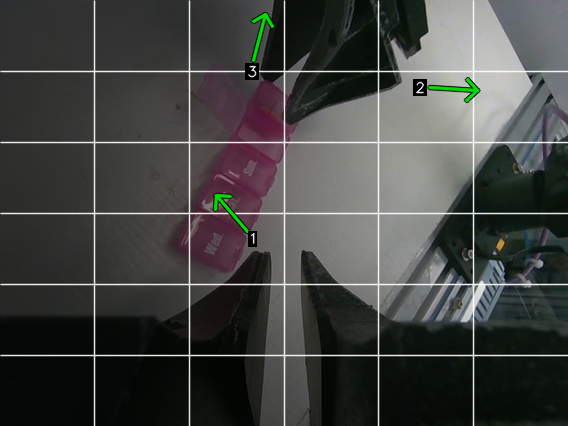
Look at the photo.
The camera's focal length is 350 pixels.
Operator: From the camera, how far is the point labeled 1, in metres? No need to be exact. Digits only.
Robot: 0.23
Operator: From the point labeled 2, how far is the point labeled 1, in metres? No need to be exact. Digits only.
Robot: 0.40
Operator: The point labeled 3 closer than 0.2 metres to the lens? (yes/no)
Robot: no
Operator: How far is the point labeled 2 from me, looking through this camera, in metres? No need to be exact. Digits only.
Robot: 0.45
